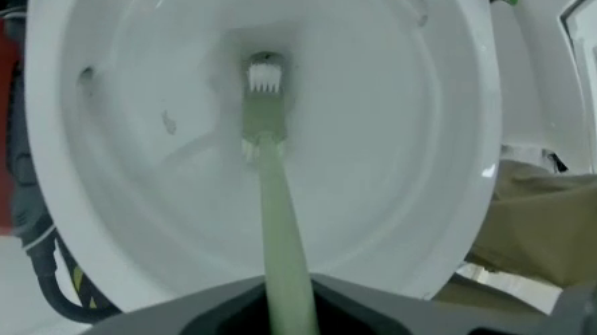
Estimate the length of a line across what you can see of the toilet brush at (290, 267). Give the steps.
True size ≈ 2.0 cm
Opposite edges: (265, 271), (306, 265)
Size in the image = √((306 − 265)² + (271 − 265)²) = 41 px
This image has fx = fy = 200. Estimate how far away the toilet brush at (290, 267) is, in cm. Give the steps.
Depth = focal length × true size ÷ size in the image = 200 × 2.0 ÷ 41 = 9.8 cm
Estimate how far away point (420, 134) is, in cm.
16.9
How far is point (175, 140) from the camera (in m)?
0.167
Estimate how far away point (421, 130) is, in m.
0.168
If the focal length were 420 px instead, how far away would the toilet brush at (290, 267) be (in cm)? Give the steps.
Depth = focal length × true size ÷ size in the image = 420 × 2.0 ÷ 41 = 20.5 cm
